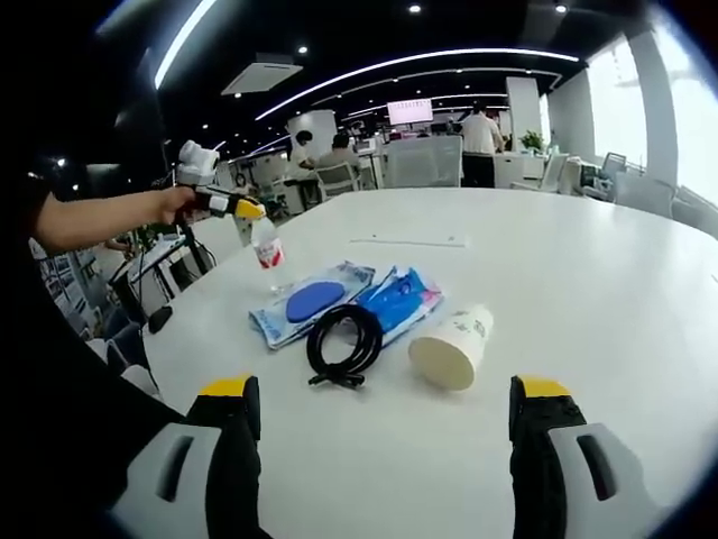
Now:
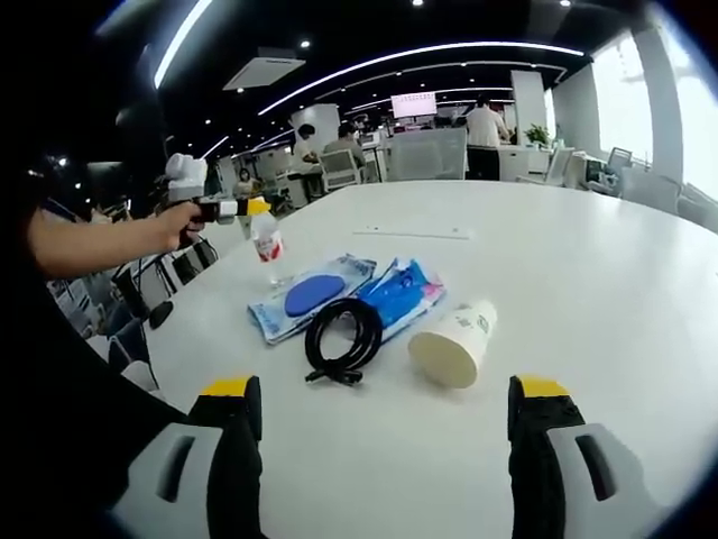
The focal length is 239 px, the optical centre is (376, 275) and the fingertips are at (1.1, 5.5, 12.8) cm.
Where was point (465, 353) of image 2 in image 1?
[463, 357]
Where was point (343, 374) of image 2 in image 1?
[346, 377]
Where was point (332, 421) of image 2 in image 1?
[335, 423]
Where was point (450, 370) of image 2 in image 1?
[449, 372]
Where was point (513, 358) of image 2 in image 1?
[509, 361]
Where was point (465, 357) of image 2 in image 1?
[463, 360]
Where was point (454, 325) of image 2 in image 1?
[453, 329]
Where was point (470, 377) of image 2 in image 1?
[468, 380]
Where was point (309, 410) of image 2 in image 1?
[311, 413]
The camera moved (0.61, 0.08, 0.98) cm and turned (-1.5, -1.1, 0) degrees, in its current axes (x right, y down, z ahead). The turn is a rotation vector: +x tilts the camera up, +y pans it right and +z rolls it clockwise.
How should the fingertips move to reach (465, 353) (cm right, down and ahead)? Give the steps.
Match in image 1: (463, 357)
Lens distortion: small
Without the rotation = (463, 357) rotated by (1.5, 1.1, 0) degrees = (467, 351)
Disparity in x = 467 - 465 = 2 px, too small to triangulate
Estimated depth ≈ 18.0 cm
Right of the camera ≈ 7.3 cm
Down from the camera ≈ 6.5 cm
From the fingertips = (right, down, depth) - fingertips = (7.3, 6.5, 18.0) - (1.1, 5.5, 12.8) = (6.2, 1.0, 5.2) cm
If I closed now, would that point be between the fingertips? no
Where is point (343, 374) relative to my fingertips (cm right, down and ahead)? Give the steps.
Match in image 1: (346, 377)
Lens distortion: small
Without the rotation = (346, 377) rotated by (1.5, 1.1, 0) degrees = (351, 369)
Disparity in x = 351 - 343 = 8 px, too small to triangulate
Estimated depth ≈ 25.0 cm
Right of the camera ≈ -3.7 cm
Down from the camera ≈ 11.2 cm
From the fingertips = (right, down, depth) - fingertips = (-3.7, 11.2, 25.0) - (1.1, 5.5, 12.8) = (-4.8, 5.7, 12.2) cm
If I closed now, would that point be between the fingertips? no
